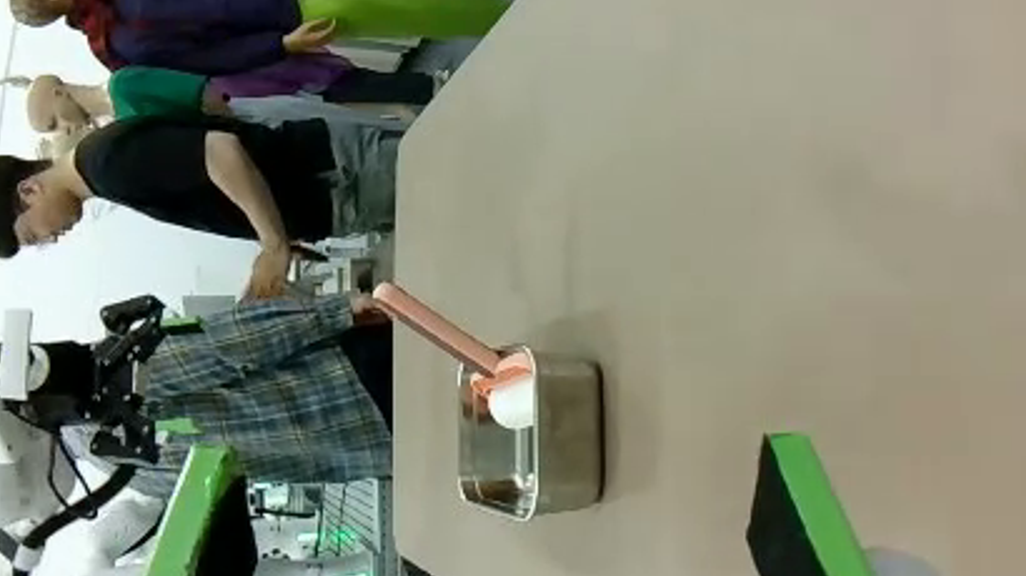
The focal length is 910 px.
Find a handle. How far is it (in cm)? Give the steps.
Position in the image: (401, 304)
Opposite edges: (376, 288), (494, 367)
Span in the image = √((494 − 376)² + (367 − 288)²) = 142 px
Actual span ≈ 10.7 cm
Distance = focal length × actual span ÷ span in the image = 910 × 10.7 ÷ 142 = 68.6 cm
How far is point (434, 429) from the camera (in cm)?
105.0
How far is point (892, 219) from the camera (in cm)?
38.3
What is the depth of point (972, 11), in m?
0.340
